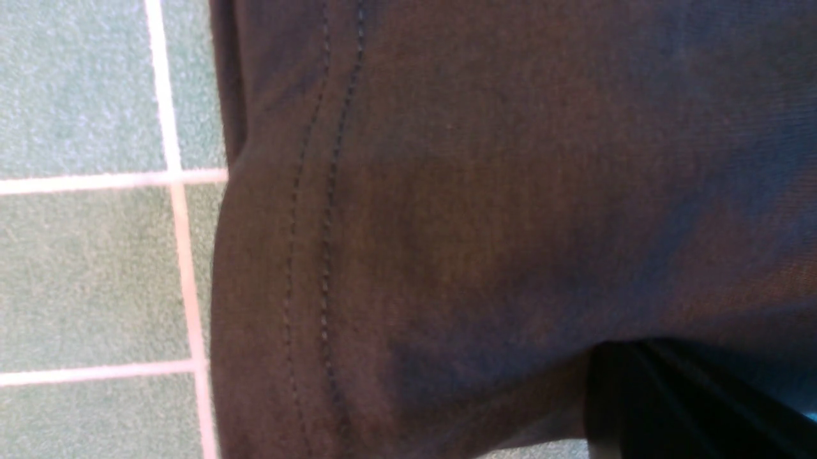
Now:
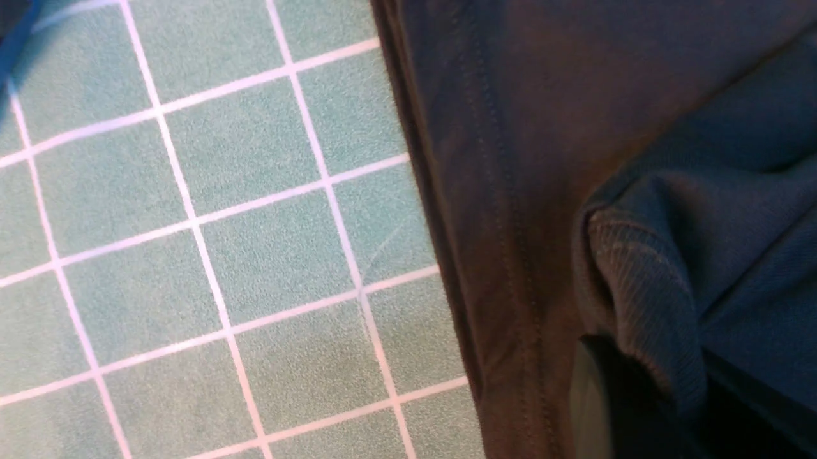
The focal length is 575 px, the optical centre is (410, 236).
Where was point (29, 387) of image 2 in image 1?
out of view
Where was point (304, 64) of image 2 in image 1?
out of view
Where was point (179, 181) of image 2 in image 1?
out of view
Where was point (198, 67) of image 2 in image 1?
out of view
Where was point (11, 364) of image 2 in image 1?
out of view
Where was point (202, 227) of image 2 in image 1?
out of view
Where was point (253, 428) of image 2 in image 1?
[165, 151]
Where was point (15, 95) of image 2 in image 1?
out of view
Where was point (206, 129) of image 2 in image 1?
out of view
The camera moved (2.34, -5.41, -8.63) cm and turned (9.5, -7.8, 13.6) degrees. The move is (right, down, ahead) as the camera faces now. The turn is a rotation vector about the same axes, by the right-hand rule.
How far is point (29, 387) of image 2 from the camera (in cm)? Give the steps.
Same point in image 1: out of view, so can't triangulate
Depth ~ 20.1 cm
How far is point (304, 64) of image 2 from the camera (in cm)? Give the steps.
Same point in image 1: out of view, so can't triangulate
Depth ~ 19.2 cm
